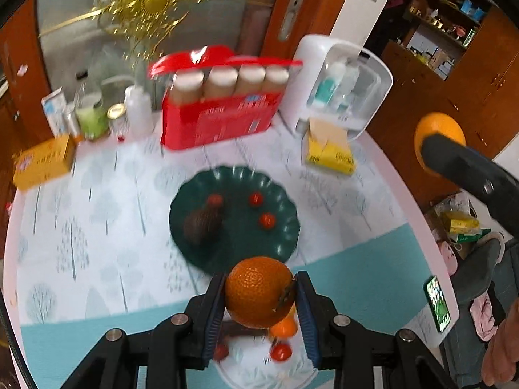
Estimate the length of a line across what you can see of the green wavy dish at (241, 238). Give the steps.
Actual span ≈ 24.2 cm
Opposite edges: (170, 228), (295, 206)
Apparent span = √((295 - 170)² + (228 - 206)²) = 127 px
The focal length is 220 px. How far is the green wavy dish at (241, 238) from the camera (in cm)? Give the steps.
Depth = focal length × actual span / apparent span = 220 × 24.2 / 127 = 41.9 cm
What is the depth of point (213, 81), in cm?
34.9
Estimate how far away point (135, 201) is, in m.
0.395
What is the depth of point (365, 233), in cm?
48.7
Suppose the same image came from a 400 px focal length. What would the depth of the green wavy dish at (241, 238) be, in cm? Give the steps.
Depth = focal length × actual span / apparent span = 400 × 24.2 / 127 = 76.2 cm
